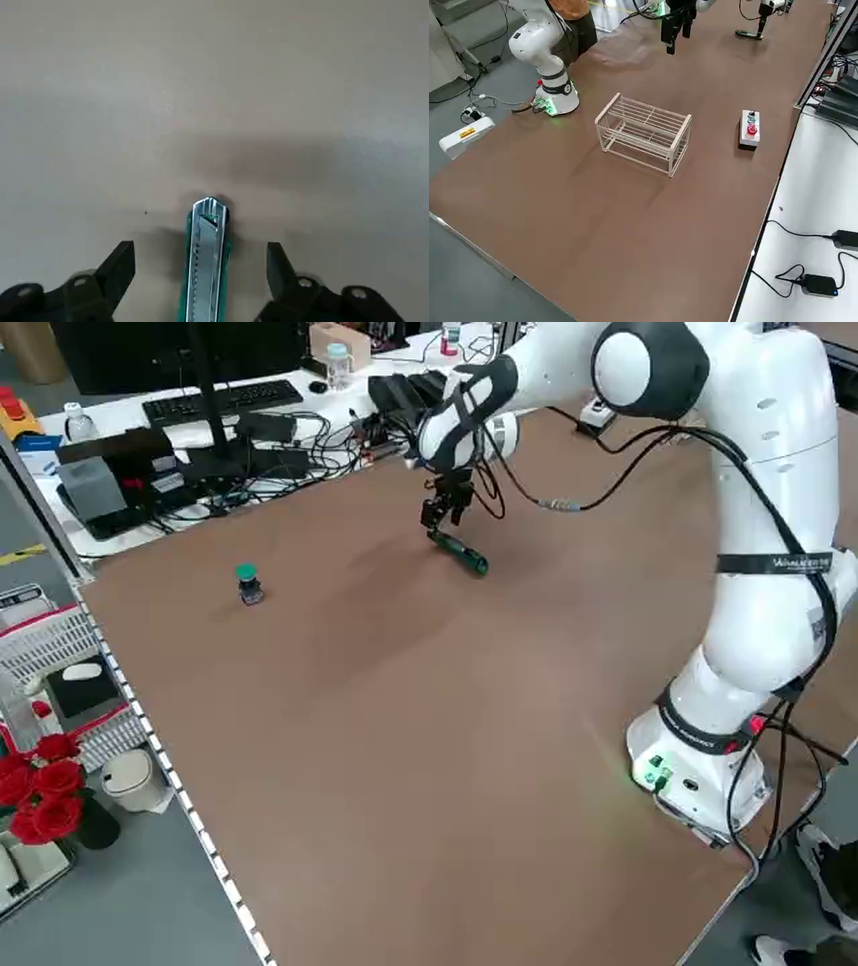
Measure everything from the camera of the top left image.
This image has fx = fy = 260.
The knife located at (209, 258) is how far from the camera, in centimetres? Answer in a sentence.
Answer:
Relative to the camera, the knife located at (209, 258) sits at a depth of 16.5 cm.
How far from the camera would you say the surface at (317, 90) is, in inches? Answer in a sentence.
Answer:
The surface at (317, 90) is at a depth of 6.5 in.
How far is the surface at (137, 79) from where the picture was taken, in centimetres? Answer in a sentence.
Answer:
In this image, the depth of the surface at (137, 79) is roughly 17.0 cm.
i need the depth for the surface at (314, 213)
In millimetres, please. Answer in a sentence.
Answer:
Looking through the camera, the surface at (314, 213) is about 172 mm away.
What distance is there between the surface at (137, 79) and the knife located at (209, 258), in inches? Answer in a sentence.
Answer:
distance from the surface at (137, 79) to the knife located at (209, 258) is roughly 4.9 in
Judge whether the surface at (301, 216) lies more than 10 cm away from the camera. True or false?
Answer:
True.
